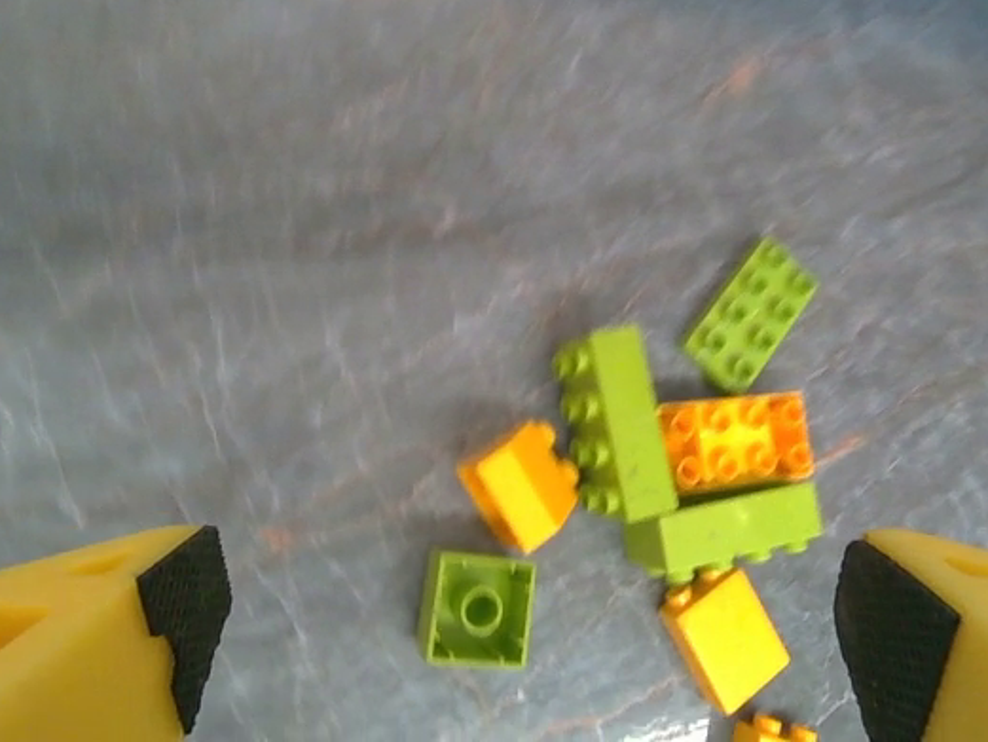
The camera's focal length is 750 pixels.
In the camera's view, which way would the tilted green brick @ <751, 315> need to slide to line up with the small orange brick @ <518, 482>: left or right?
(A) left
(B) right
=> (A)
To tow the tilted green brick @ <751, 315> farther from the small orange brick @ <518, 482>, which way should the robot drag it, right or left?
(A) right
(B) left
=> (A)
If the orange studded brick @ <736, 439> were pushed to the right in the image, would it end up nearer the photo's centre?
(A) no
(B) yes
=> (A)
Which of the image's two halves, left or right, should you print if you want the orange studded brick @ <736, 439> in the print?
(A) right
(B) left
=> (A)
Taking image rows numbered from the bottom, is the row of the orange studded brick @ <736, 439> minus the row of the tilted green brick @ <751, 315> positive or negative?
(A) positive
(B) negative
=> (B)
